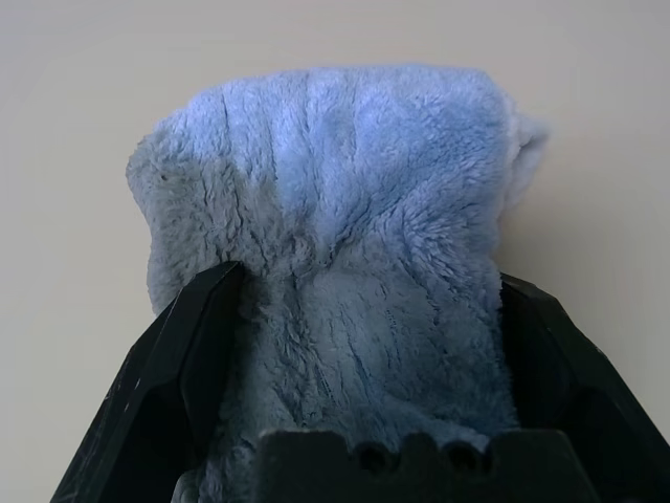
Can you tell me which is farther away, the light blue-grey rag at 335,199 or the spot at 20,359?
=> The spot at 20,359, it's more distant.
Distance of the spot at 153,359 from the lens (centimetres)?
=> The depth is 7.5 centimetres.
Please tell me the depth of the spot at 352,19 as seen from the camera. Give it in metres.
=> Roughly 0.174 metres.
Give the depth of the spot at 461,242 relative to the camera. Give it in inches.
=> About 3.7 inches from the camera.
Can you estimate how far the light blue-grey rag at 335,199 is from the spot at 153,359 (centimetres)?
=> Roughly 5.2 centimetres in a straight line.
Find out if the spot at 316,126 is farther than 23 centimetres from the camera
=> no
